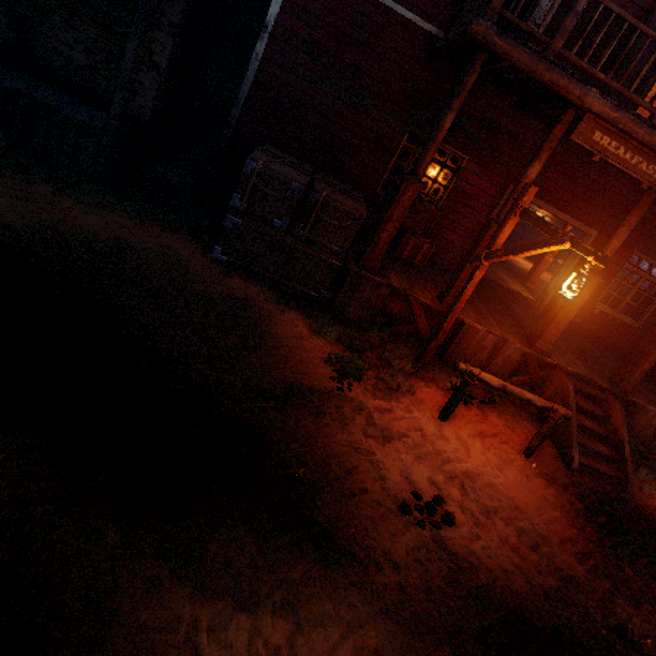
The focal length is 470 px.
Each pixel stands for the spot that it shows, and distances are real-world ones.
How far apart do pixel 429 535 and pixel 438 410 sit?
2534mm

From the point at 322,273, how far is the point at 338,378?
2.36m

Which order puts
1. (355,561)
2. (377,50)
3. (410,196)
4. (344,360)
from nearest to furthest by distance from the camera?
(355,561) → (344,360) → (410,196) → (377,50)

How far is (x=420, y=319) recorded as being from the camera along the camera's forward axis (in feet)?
27.0

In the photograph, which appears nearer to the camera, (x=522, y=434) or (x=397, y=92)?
(x=522, y=434)

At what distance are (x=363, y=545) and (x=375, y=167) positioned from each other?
7.73 m

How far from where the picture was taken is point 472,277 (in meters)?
7.03

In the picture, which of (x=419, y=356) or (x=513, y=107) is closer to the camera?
(x=419, y=356)

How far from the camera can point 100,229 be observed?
7084 millimetres

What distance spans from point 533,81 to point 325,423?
254 inches

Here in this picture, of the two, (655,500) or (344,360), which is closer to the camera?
(344,360)

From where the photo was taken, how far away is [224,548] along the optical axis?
3674 millimetres

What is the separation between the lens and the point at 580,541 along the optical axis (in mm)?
5771

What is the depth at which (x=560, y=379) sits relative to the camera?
8.27 metres

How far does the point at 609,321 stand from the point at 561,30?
7600 millimetres

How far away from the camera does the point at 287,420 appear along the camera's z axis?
5.25 metres

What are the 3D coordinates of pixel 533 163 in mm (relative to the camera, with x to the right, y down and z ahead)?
(3259, -2604, 7113)

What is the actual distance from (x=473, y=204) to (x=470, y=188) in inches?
14.3

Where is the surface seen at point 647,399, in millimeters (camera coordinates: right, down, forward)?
(6511, 1433, 9177)

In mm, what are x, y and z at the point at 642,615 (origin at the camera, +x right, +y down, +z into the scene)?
(3498, 3187, 5108)

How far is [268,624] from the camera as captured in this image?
331 cm

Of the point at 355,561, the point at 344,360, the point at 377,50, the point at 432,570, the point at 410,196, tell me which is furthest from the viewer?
the point at 377,50

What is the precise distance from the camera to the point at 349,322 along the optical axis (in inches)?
326
